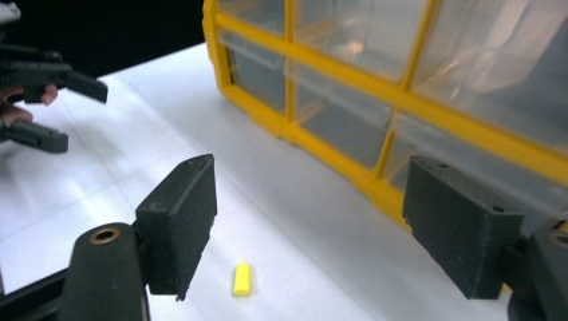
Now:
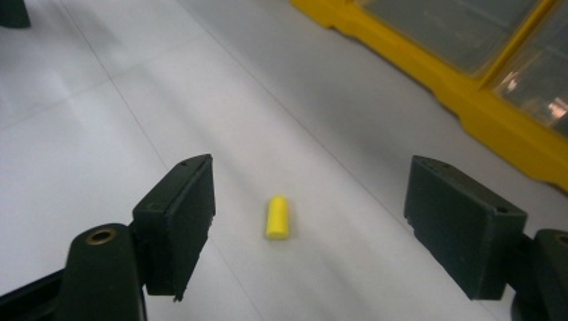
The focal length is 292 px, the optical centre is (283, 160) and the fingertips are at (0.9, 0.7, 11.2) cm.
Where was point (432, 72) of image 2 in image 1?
[346, 168]
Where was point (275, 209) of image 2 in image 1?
[240, 273]
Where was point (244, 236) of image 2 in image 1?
[217, 295]
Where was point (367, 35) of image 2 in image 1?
[304, 143]
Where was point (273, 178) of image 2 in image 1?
[239, 250]
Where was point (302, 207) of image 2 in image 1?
[261, 271]
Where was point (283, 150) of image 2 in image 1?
[246, 229]
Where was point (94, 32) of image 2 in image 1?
[103, 147]
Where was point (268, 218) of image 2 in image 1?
[235, 280]
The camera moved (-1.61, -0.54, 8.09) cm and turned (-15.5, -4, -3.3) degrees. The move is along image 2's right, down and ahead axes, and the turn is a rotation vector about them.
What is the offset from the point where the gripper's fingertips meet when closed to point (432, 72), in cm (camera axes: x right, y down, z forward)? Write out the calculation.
In image 1: (346, 168)
Lens distortion: small
Corrected for the turn = (346, 168) rotated by (15.5, 4, 3.3) degrees = (372, 91)
Parallax in x = 372 - 432 = -60 px
Pixels from centre = 372 - 283 = 89 px
Depth = (focal length * move right - pixels from centre * move ahead) / parallax = (292 * (-1.61) - 89 * 8.09) / (-60) = (-470.12 - 720.01) / (-60) = -1190.13 / (-60) = 19.8 cm
Right of the camera = (x - centre x) * depth / focal length = (432 - 283) * 19.8 / 292 = 10.1 cm
Down from the camera = (y - centre y) * depth / focal length = (72 - 160) * 19.8 / 292 = -6.0 cm
Offset = (right, down, depth) - fingertips = (10.1, -6.0, 19.8) - (0.9, 0.7, 11.2) = (9.2, -6.7, 8.6) cm
Is that point where the fingertips would close? no
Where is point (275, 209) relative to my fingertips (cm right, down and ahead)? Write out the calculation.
In image 1: (240, 273)
Lens distortion: small
Corrected for the turn = (240, 273) rotated by (15.5, 4, 3.3) degrees = (259, 187)
Parallax in y = 187 - 209 = -22 px
Pixels from centre = 187 - 160 = 27 px
Depth = (focal length * move down - pixels from centre * move ahead) / parallax = (292 * (-0.54) - 27 * 8.09) / (-22) = (-157.68 - 218.43) / (-22) = -376.11 / (-22) = 17.1 cm
Right of the camera = (x - centre x) * depth / focal length = (275 - 283) * 17.1 / 292 = -0.5 cm
Down from the camera = (y - centre y) * depth / focal length = (209 - 160) * 17.1 / 292 = 2.9 cm
Offset = (right, down, depth) - fingertips = (-0.5, 2.9, 17.1) - (0.9, 0.7, 11.2) = (-1.4, 2.2, 5.9) cm
Is that point where the fingertips would close? no
